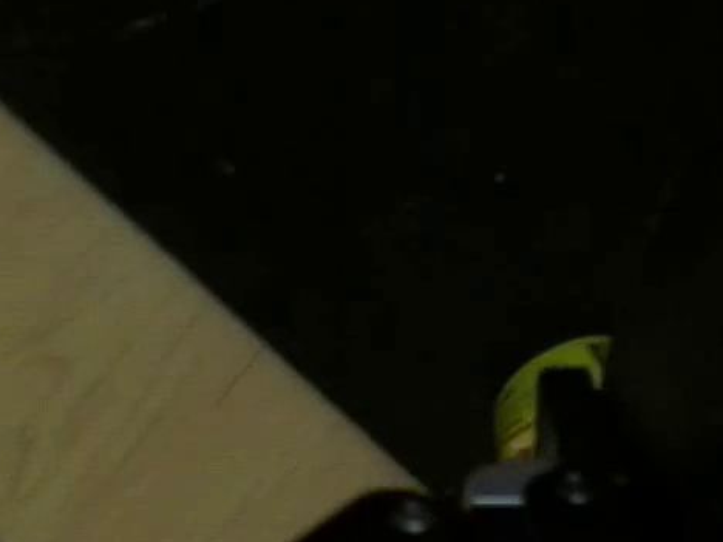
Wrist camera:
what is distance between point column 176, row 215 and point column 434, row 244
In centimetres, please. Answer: That's roughly 9.0 centimetres.
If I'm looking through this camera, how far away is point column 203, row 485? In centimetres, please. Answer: I'd estimate 42.7 centimetres.
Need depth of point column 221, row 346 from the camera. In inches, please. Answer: Point column 221, row 346 sits about 16.0 inches away.
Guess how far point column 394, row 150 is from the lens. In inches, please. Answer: Point column 394, row 150 sits about 15.3 inches away.
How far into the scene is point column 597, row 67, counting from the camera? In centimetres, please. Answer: About 38.8 centimetres.
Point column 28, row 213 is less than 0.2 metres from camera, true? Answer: no
